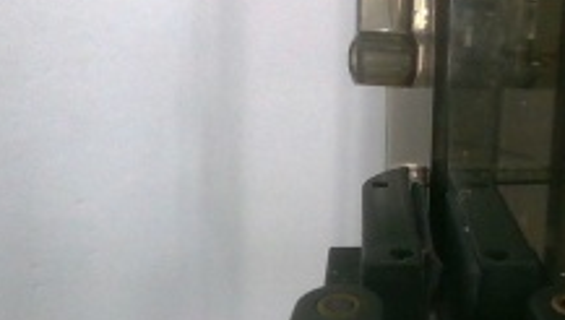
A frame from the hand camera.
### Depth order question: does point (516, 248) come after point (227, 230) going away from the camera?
Nope.

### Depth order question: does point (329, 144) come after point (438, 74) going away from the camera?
Yep.

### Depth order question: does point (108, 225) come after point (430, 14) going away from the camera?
Yep.

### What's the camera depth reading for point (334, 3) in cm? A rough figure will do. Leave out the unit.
19

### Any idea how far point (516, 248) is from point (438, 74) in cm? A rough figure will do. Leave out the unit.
4

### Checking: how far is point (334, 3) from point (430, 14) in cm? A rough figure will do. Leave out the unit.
9

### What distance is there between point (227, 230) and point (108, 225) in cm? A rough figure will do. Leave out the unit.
4

